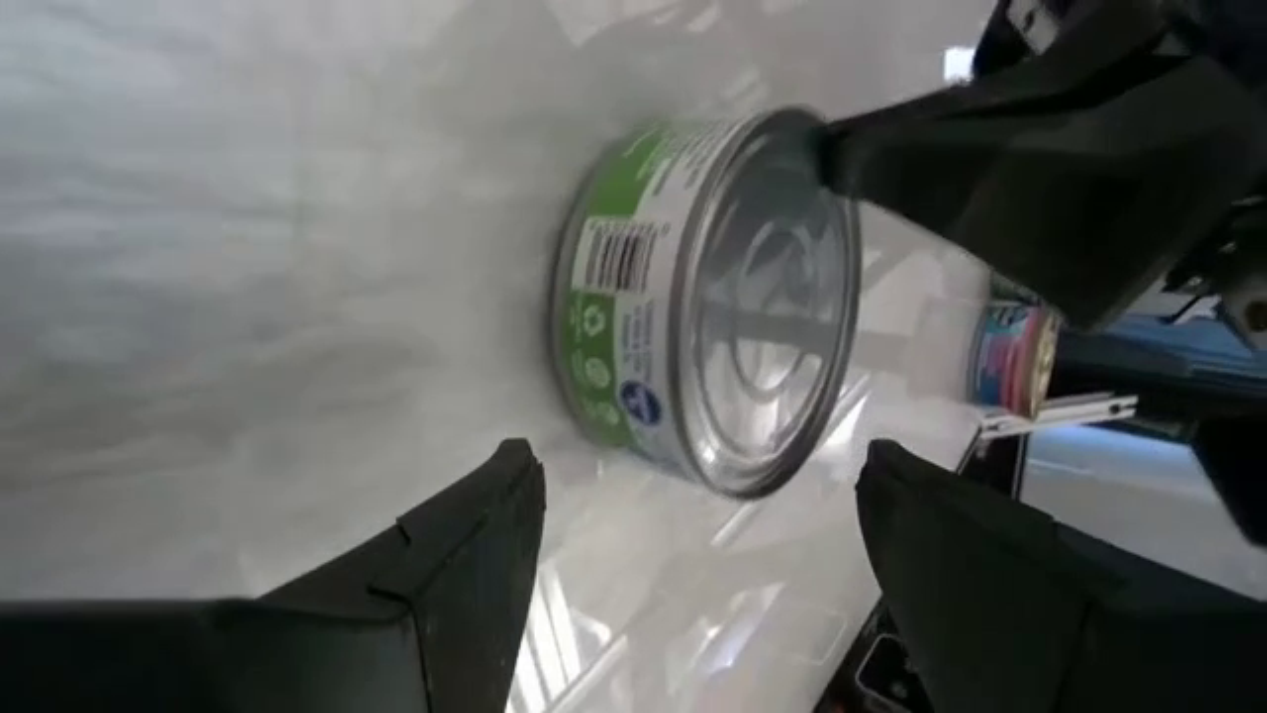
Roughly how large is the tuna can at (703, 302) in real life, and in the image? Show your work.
Physical size ≈ 6.5 cm
Edge pixels: (672, 471), (738, 121)
Size in pixels = √((738 − 672)² + (471 − 121)²) = 356 px
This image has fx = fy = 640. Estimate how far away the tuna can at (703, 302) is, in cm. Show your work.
Distance from the camera = focal length × physical size / size in pixels = 640 × 6.5 / 356 = 11.7 cm
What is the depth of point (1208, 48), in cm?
14.0
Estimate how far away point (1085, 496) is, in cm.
262.7
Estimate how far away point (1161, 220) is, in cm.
14.1
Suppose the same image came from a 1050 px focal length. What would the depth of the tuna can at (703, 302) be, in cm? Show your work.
Distance from the camera = focal length × physical size / size in pixels = 1050 × 6.5 / 356 = 19.2 cm
